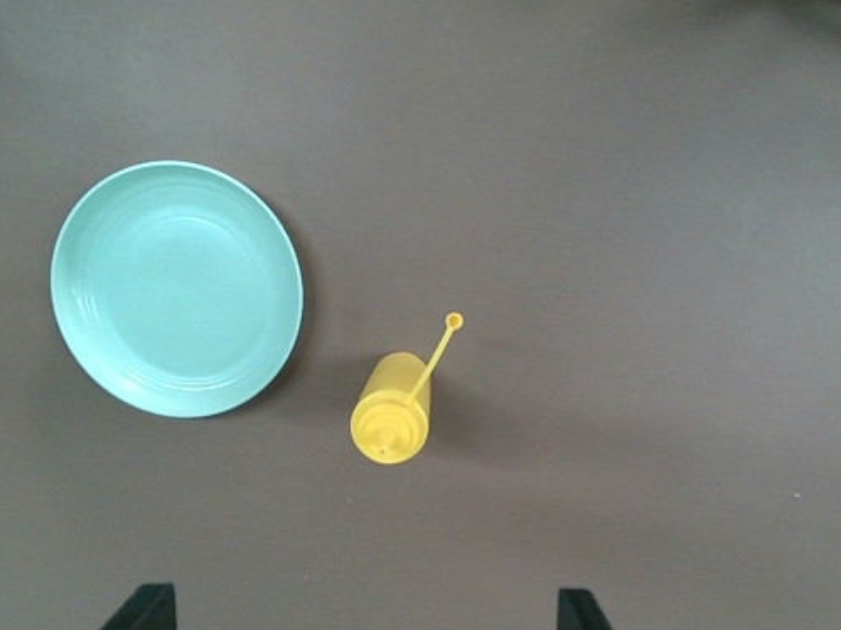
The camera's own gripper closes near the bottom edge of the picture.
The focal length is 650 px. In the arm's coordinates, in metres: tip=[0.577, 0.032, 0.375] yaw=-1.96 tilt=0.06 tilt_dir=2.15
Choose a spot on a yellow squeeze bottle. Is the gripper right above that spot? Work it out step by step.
Yellow squeeze bottle: pixel (390, 420)
Where the gripper would land: (406, 398)
Gap right in the picture ≈ -0.010 m
Gap up in the picture ≈ -0.010 m
Picture right, in the arm's axes = (cos(yaw), sin(yaw)) = (cos(-1.96), sin(-1.96)) = (-0.379, -0.925)
Picture up, in the arm's axes = (-sin(yaw), cos(yaw)) = (0.925, -0.379)
Move = gap right × picture right + gap up × picture up = -0.010 × (-0.379, -0.925) + (-0.010) × (0.925, -0.379) = (-0.005, 0.013) m
New position = tip + move = (0.577, 0.032) + (-0.005, 0.013) = (0.572, 0.045) m
Length of the move = √((-0.005)² + 0.013²) = 0.014 m
Lined up (within 0.02 m)? 0.014 < 0.02, so yes
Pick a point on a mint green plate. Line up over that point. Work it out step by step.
Mint green plate: pixel (177, 278)
Where the gripper would land: (406, 398)
Gap right in the picture ≈ -0.187 m
Gap up in the picture ≈ 0.072 m
Picture right, in the arm's axes = (cos(yaw), sin(yaw)) = (cos(-1.96), sin(-1.96)) = (-0.379, -0.925)
Picture up, in the arm's axes = (-sin(yaw), cos(yaw)) = (0.925, -0.379)
Move = gap right × picture right + gap up × picture up = -0.187 × (-0.379, -0.925) + 0.072 × (0.925, -0.379) = (0.137, 0.146) m
New position = tip + move = (0.577, 0.032) + (0.137, 0.146) = (0.714, 0.178) m
Length of the move = √(0.137² + 0.146²) = 0.200 m
Already lined up (within 0.02 m)? 0.200 ≥ 0.02, so no
